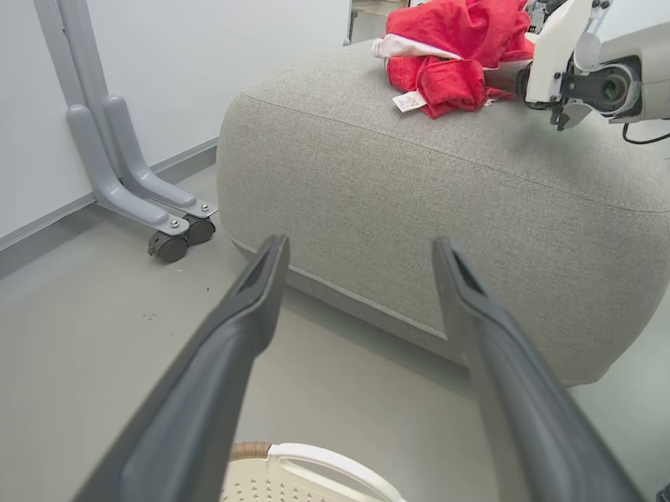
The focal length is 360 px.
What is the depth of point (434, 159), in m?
0.358
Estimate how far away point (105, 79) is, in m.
0.595
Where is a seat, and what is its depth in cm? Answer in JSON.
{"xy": [437, 181], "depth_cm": 35.6}
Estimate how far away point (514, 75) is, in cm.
37.6
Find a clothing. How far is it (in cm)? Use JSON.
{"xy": [459, 49], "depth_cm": 39.8}
